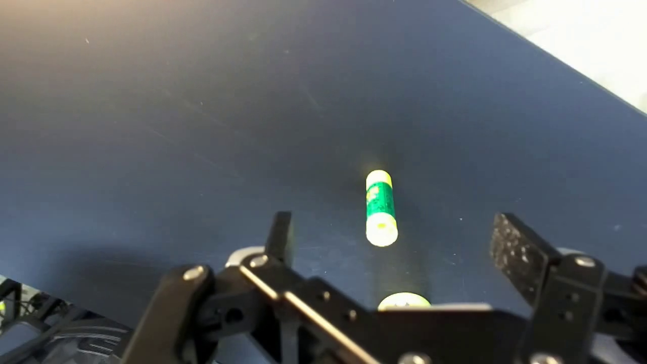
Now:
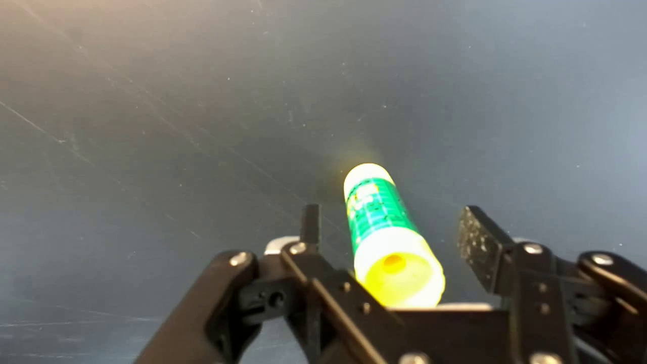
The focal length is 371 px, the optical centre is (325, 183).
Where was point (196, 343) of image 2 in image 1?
on the gripper
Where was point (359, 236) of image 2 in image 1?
[369, 215]
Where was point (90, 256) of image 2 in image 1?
[246, 222]
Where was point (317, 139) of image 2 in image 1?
[351, 160]
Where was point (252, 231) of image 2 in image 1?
[323, 205]
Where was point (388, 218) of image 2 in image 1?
[379, 208]
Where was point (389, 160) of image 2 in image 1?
[389, 167]
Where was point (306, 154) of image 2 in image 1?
[346, 168]
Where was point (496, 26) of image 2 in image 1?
[435, 101]
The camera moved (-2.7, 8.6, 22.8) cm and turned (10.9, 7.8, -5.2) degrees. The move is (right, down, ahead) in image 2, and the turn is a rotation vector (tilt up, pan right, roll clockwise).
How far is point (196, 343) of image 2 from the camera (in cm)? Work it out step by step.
Match in image 1: it moves with the camera, so can't triangulate
Depth by eye ≈ 8.1 cm
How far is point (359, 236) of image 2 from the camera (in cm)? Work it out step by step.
Match in image 1: (369, 215)
Lens distortion: small
Corrected for the turn = (369, 215) rotated by (-10.9, -7.8, 5.2) degrees = (312, 289)
Parallax in y = 289 − 236 = 53 px
Pixels from centre = 289 − 183 = 106 px
Depth = (focal length × move down − pixels from centre × move ahead) / parallax = (371 × 8.6 − 106 × 22.8) / 53 = (3190.6 − 2416.8) / 53 = 773.8 / 53 = 14.6 cm
